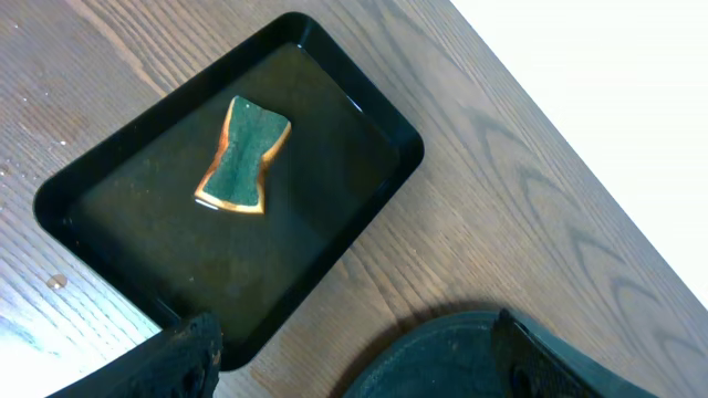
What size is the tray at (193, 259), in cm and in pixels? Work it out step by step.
True size ≈ 27.7 cm
Edge pixels: (126, 296), (341, 49)
Size in the image = √((341 − 126)² + (296 − 49)²) = 327 px
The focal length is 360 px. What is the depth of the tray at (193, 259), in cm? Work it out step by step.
Depth = focal length × true size / size in the image = 360 × 27.7 / 327 = 30.5 cm
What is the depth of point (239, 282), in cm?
30.4
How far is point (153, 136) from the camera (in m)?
0.292
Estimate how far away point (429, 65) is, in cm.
42.6
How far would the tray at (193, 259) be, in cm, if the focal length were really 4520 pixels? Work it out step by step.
Depth = focal length × true size / size in the image = 4520 × 27.7 / 327 = 382.9 cm
